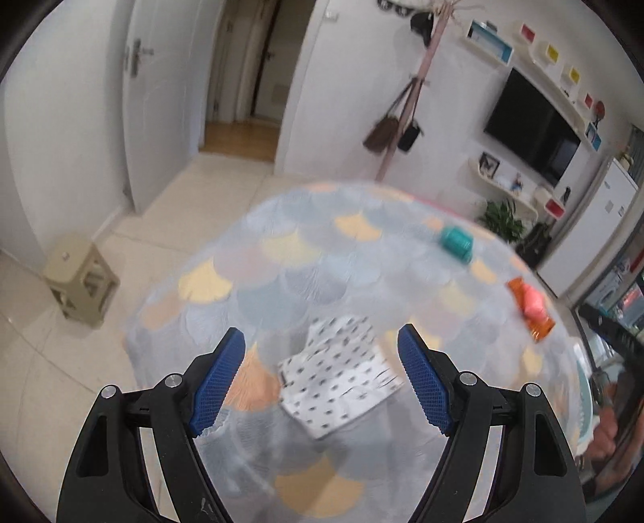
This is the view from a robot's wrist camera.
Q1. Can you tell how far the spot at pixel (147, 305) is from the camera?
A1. 17.0 centimetres.

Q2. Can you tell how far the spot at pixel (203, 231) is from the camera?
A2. 121.0 centimetres.

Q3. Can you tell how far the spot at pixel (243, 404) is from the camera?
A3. 14.0 centimetres.

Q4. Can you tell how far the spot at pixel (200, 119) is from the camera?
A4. 171.3 centimetres.

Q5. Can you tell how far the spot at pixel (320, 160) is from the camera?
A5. 166.7 centimetres.

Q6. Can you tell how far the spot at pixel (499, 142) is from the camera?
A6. 131.9 centimetres.

